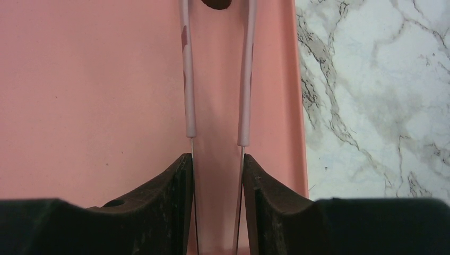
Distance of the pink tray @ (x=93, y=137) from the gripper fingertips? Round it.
9 cm.
